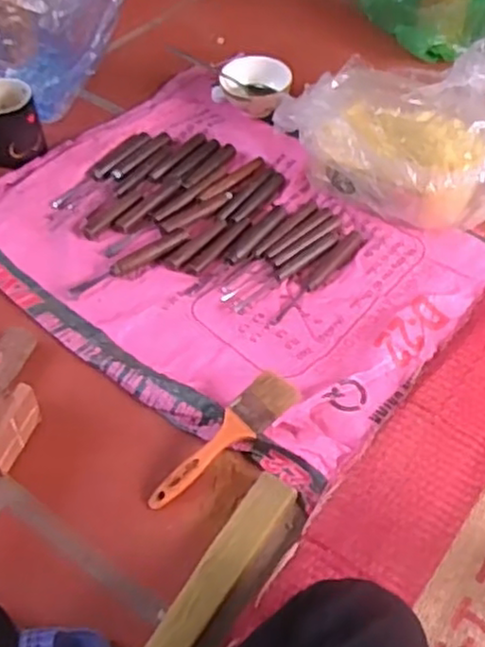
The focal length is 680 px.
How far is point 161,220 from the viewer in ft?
2.961

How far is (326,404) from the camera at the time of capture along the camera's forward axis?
29.08 inches

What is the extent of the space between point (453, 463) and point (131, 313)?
1.318 ft

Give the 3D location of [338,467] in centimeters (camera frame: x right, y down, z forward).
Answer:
(9.9, 14.6, 69.3)

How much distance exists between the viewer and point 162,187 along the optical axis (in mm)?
941

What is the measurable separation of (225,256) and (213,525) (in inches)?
13.46

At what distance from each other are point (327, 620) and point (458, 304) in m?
0.440

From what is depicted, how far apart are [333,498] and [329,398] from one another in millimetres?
113

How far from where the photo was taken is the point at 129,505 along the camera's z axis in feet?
2.257

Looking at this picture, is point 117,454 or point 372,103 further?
point 372,103

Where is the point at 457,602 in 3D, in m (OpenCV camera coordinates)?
(0.195, 0.253, 0.613)

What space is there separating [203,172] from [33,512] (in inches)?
19.63

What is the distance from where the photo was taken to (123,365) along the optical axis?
77.5 centimetres

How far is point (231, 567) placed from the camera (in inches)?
24.85

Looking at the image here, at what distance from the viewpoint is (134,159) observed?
3.202 ft

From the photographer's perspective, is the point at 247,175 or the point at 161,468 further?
the point at 247,175

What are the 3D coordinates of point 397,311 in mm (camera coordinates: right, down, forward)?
(186, -15, 808)

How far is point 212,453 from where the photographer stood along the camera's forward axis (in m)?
0.697

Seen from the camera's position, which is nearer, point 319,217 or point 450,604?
point 450,604

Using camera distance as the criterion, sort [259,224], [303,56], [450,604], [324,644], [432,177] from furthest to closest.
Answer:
[303,56] > [259,224] > [432,177] > [450,604] > [324,644]

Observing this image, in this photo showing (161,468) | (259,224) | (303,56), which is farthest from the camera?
(303,56)

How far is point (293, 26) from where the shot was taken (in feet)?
3.848

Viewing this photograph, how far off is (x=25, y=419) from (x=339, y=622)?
37.1cm
